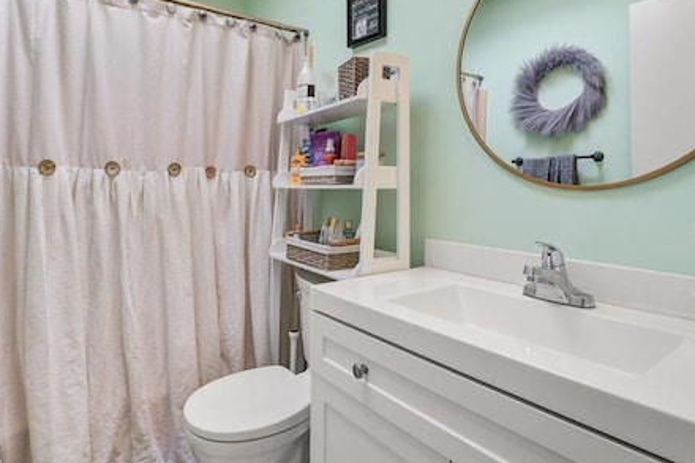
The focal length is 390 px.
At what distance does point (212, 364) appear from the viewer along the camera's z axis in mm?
1780

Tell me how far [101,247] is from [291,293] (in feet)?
2.92

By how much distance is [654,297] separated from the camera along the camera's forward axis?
938 mm

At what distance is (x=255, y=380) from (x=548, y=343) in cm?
103

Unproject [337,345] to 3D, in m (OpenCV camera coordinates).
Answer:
(-0.03, 0.28, 1.04)

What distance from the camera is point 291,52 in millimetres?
1866

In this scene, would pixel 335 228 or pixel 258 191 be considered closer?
pixel 335 228

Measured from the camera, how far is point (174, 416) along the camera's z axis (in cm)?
169

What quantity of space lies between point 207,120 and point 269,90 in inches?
13.2

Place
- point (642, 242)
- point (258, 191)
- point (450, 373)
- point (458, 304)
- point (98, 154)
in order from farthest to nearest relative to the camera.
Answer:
point (258, 191), point (98, 154), point (458, 304), point (642, 242), point (450, 373)

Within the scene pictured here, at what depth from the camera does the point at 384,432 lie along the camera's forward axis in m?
0.93

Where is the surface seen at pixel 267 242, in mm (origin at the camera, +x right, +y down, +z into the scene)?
(-391, 43, 1862)

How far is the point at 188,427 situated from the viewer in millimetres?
1268

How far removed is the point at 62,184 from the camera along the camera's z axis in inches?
53.6

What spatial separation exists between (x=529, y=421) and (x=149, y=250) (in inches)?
57.3

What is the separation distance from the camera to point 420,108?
140 cm

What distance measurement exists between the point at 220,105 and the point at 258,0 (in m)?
0.98

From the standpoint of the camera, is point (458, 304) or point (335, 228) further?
point (335, 228)

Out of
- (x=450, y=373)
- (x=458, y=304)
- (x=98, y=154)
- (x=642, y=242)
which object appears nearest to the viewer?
(x=450, y=373)

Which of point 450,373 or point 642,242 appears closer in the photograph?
point 450,373

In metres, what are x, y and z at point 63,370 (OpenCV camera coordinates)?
(-1.03, 0.49, 1.40)

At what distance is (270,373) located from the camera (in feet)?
5.22

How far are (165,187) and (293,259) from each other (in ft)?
2.06
